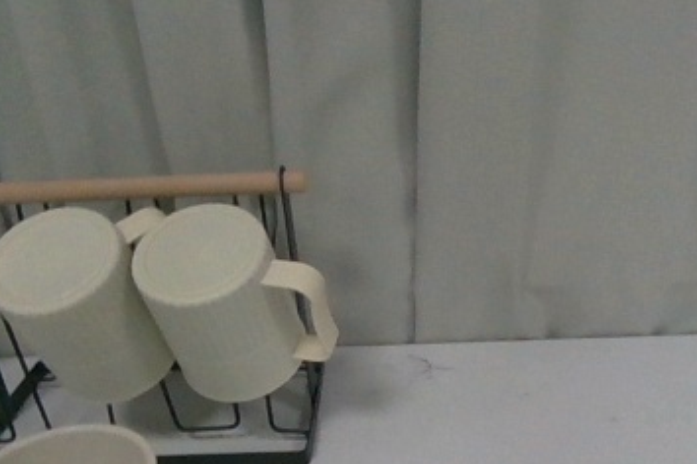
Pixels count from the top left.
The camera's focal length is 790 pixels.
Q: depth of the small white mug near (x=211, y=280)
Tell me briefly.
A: It's roughly 16.2 in from the lens.
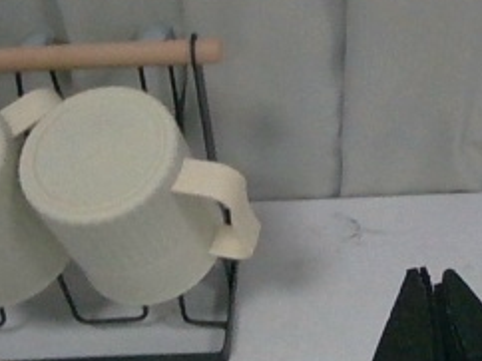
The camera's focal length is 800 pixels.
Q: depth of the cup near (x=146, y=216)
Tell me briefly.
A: It's roughly 14.1 in from the lens.
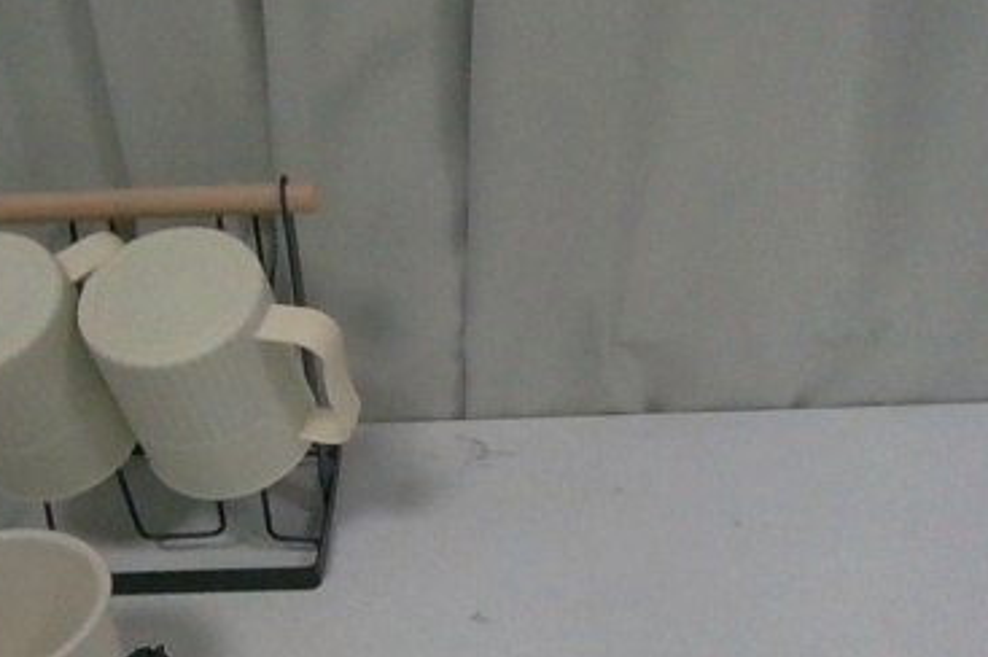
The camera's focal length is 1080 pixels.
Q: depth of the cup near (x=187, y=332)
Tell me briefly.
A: It's roughly 16.2 in from the lens.
